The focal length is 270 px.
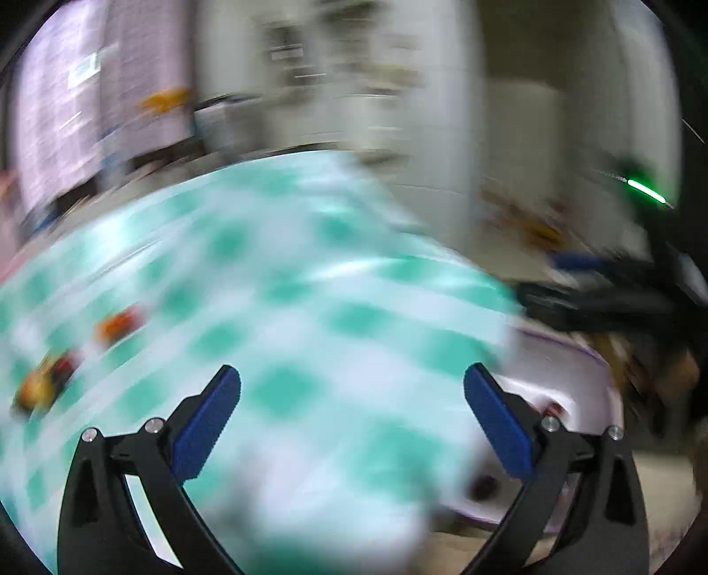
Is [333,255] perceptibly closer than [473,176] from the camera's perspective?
Yes

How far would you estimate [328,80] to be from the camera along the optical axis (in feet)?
3.25

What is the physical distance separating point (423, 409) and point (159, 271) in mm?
416

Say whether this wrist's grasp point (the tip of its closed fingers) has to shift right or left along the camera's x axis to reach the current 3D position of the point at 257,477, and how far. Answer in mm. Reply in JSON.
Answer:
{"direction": "left", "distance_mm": 62}

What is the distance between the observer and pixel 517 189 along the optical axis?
2.18 metres

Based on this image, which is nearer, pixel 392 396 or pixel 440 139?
pixel 392 396

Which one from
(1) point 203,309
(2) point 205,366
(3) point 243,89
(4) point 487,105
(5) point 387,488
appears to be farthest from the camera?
(4) point 487,105

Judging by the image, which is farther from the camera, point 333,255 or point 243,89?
point 243,89

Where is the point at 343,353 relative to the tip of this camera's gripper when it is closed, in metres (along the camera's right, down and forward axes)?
(-0.008, 0.020, 0.105)

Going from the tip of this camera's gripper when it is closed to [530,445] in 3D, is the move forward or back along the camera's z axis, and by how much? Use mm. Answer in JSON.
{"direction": "back", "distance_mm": 75}

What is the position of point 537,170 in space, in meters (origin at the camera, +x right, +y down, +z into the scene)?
(1.737, -1.144, 1.939)

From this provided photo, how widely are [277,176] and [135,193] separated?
84.9 centimetres

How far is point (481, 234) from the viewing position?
2.16 metres

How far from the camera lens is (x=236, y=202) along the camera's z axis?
0.36 m

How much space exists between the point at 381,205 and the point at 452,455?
311 millimetres

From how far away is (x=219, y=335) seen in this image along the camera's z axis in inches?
10.57

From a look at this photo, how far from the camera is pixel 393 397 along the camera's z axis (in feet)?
0.63

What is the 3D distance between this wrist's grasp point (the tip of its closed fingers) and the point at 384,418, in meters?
0.07

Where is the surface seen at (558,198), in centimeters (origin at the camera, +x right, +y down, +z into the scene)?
(193.6, -87.9, 191.5)

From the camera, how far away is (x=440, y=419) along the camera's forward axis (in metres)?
0.17

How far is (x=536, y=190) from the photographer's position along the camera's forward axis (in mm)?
2055

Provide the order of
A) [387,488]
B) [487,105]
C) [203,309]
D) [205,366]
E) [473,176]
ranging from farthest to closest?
[487,105], [473,176], [203,309], [205,366], [387,488]

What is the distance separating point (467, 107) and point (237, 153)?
1038 mm

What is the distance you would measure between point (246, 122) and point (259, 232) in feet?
3.38

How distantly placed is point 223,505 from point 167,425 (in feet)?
0.38

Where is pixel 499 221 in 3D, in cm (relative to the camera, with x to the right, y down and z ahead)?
(146.5, -70.3, 237.8)

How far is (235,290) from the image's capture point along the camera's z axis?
0.34 meters
